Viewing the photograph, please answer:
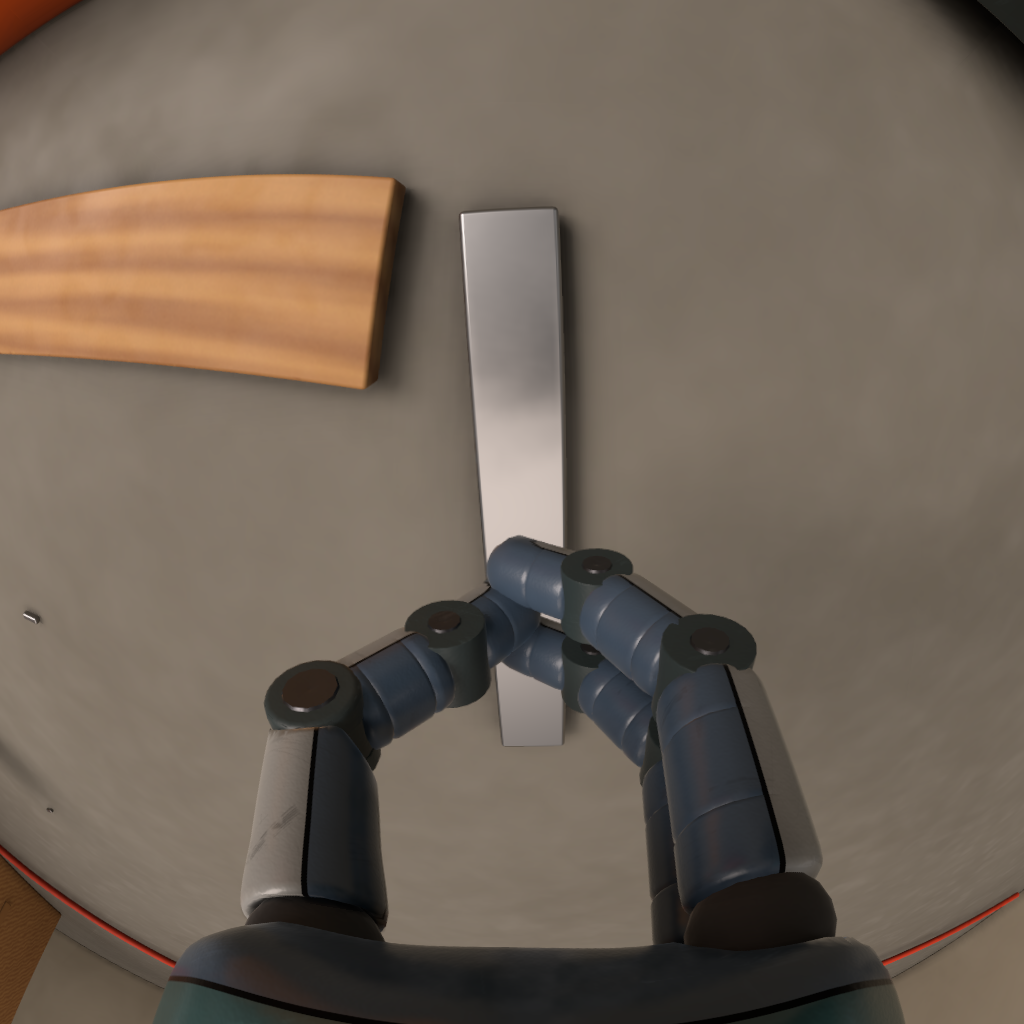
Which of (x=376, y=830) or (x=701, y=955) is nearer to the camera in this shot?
(x=701, y=955)

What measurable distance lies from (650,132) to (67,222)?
256mm

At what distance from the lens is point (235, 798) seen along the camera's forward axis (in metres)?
0.34

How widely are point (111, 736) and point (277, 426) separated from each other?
357 mm

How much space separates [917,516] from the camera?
217 millimetres

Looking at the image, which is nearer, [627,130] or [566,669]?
[566,669]

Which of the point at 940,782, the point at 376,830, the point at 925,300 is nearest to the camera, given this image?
the point at 376,830

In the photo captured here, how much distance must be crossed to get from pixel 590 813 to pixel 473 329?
31.9 centimetres

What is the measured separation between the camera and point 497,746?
11.43 inches

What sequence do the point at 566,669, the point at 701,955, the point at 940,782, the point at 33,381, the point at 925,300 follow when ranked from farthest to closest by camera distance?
the point at 940,782 → the point at 33,381 → the point at 925,300 → the point at 566,669 → the point at 701,955

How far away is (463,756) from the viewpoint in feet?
0.97

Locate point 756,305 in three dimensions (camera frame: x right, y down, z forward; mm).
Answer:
(98, -83, 182)

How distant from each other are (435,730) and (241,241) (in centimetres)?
26.9

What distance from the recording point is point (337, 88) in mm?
149

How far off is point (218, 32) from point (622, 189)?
7.65 inches

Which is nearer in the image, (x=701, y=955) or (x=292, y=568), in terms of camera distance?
(x=701, y=955)

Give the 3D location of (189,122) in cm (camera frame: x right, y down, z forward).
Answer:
(-14.0, -16.9, 15.1)

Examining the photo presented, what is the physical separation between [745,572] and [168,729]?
0.40 metres

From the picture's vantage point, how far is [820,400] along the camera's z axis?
0.645ft

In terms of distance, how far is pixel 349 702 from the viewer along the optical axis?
0.248ft

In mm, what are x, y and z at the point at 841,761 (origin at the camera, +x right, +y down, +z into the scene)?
(243, 184, 301)

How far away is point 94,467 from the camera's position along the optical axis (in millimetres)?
222

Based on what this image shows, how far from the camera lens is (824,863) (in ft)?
1.25
